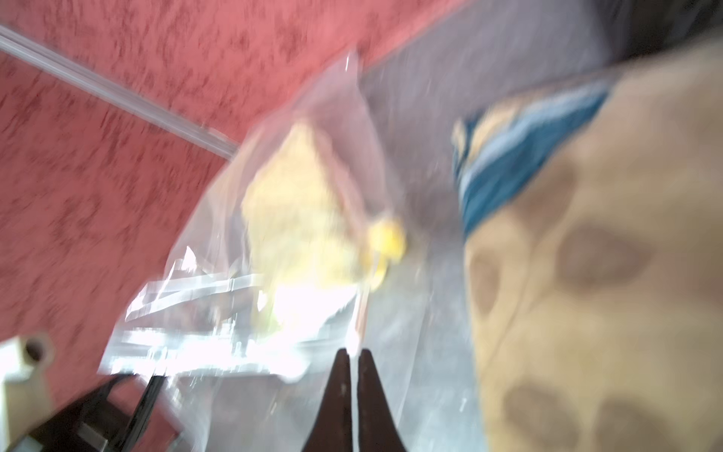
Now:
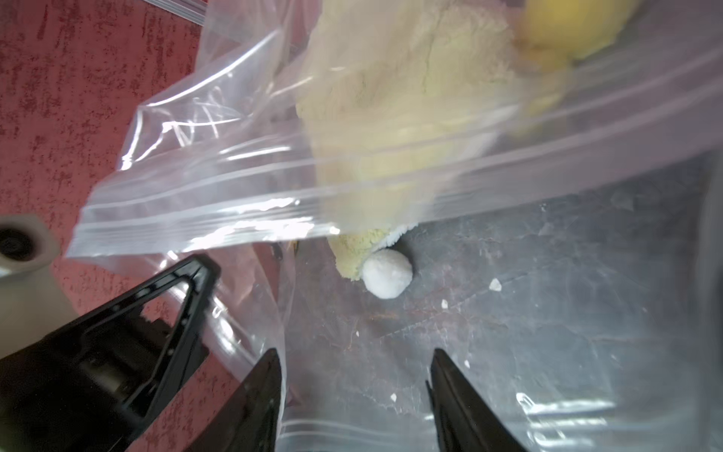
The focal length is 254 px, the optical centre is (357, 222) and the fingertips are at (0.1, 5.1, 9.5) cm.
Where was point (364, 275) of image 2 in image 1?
[282, 373]
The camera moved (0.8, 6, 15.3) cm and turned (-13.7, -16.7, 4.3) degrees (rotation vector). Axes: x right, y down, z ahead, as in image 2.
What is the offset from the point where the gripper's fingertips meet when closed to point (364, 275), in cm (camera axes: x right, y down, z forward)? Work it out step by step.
Match in image 1: (282, 373)
Lens distortion: small, but non-square pixels can throw off triangulation
Estimated depth ~ 25.7 cm
Right of the camera ~ 0.7 cm
Down from the camera ~ 5.0 cm
Offset = (right, down, depth) - fingertips = (0.7, 5.0, 25.7) - (0.1, 5.1, 9.5) = (0.6, -0.1, 16.2) cm
Would the fingertips close on that exact spot? no
